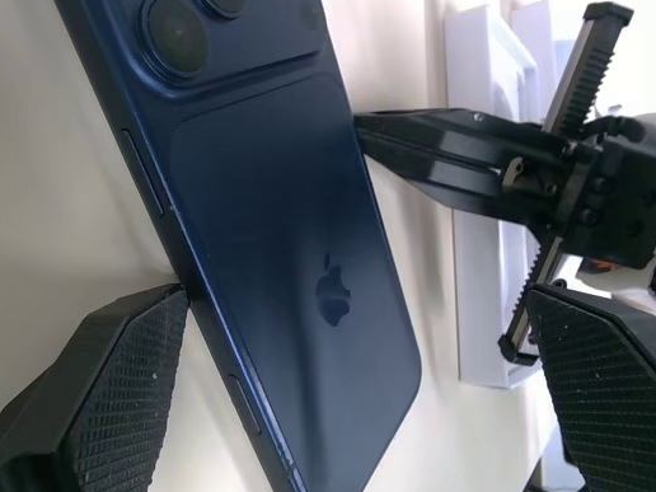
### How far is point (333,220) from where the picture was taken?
13.4 cm

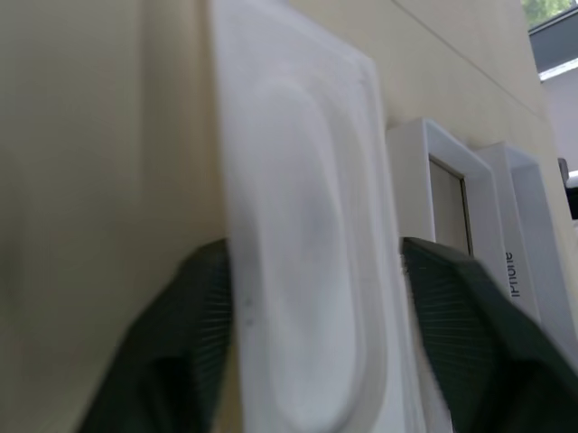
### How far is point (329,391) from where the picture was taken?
12.1 cm

